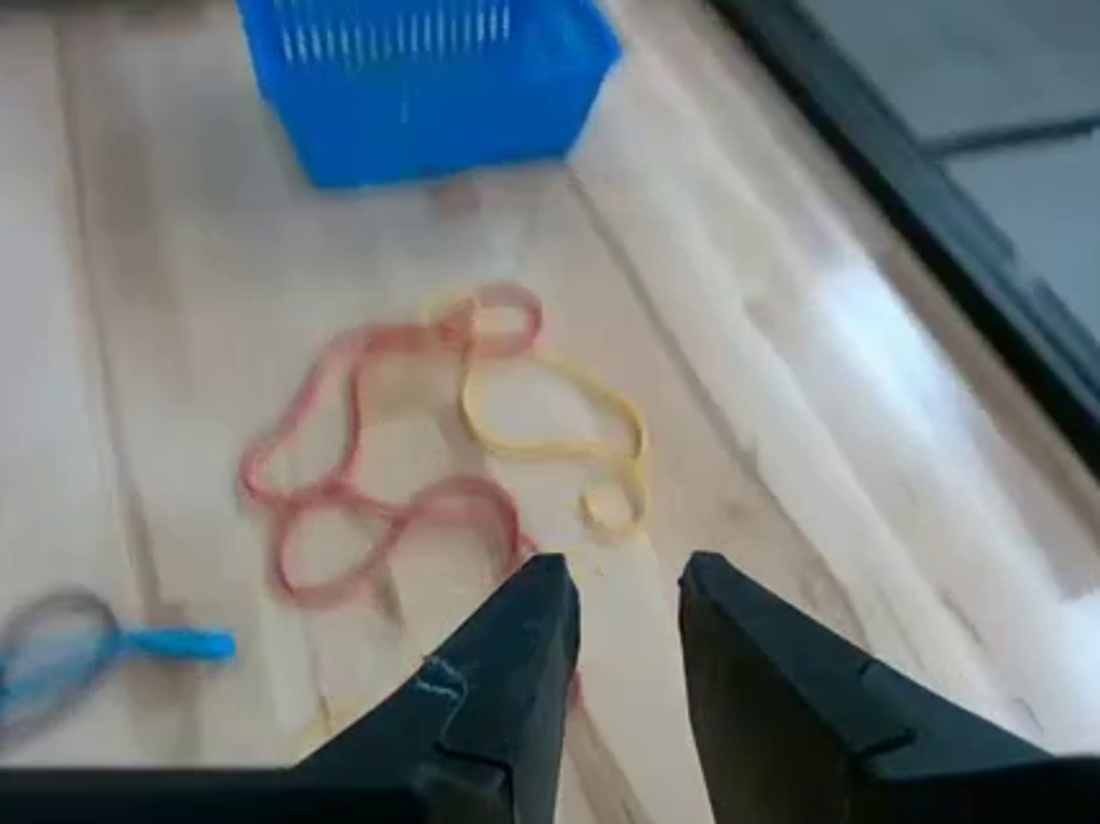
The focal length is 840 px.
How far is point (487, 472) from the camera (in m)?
0.30
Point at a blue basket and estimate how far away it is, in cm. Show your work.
Location: (418, 88)
Edges: (262, 93), (594, 93)
Size in pixels = 594 - 262 = 332 px
Real size ≈ 13.9 cm
Depth = focal length * real size / size in pixels = 840 * 13.9 / 332 = 35.2 cm
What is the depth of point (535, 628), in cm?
8.2
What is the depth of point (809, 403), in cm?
33.6
